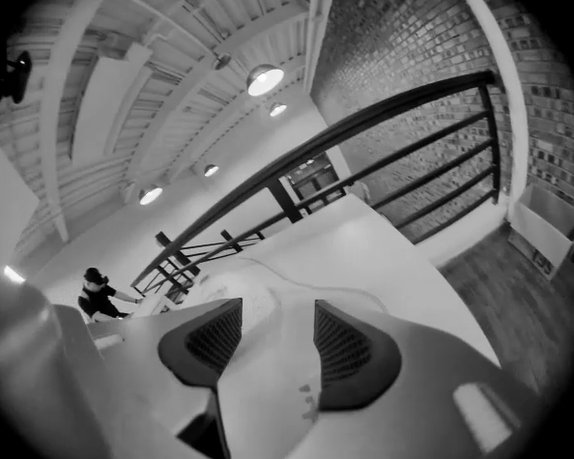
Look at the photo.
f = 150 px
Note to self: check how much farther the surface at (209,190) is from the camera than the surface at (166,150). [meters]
Approx. 2.59 metres.

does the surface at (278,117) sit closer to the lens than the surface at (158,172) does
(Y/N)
N.

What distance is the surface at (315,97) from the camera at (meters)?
Approx. 3.51 metres.

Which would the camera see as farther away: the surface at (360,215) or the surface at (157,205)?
The surface at (157,205).

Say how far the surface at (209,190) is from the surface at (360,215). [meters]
Approx. 6.34 metres.

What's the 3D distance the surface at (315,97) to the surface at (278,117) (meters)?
Approx. 1.38 metres.

